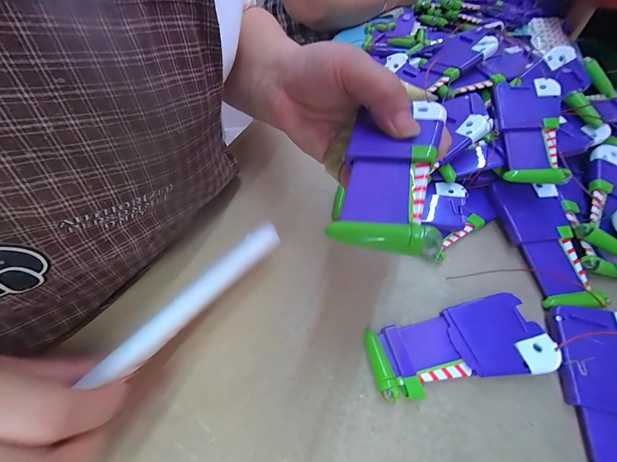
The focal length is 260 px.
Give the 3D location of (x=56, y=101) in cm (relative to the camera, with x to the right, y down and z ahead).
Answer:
(-11.7, -6.0, 12.0)

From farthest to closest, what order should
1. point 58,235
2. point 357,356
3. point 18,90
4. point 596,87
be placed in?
point 596,87 → point 357,356 → point 58,235 → point 18,90

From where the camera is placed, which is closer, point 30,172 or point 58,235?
point 30,172

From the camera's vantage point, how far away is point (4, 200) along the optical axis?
0.116m

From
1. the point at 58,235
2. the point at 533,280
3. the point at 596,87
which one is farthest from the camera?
the point at 596,87

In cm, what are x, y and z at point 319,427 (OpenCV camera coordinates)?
(0.7, 12.3, 16.3)

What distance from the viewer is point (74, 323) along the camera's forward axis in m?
0.196

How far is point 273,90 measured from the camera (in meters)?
0.192

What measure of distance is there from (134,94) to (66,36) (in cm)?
3.0

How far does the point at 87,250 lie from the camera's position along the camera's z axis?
0.521ft

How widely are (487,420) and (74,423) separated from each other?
224 mm

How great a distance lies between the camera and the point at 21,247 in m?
0.133

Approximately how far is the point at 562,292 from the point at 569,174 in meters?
0.092

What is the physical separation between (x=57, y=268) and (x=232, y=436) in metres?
0.145

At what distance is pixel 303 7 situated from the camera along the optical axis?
0.479 metres

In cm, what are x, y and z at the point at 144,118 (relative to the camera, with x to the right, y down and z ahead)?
(-9.1, -6.2, 14.4)

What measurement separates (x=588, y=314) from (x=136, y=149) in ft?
1.020

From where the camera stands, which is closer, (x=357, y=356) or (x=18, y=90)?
(x=18, y=90)

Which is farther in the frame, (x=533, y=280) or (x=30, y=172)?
(x=533, y=280)

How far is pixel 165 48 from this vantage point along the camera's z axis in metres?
0.145

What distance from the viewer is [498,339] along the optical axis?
177mm

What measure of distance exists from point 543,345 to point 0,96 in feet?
1.055

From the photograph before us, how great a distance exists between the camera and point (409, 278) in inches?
8.62
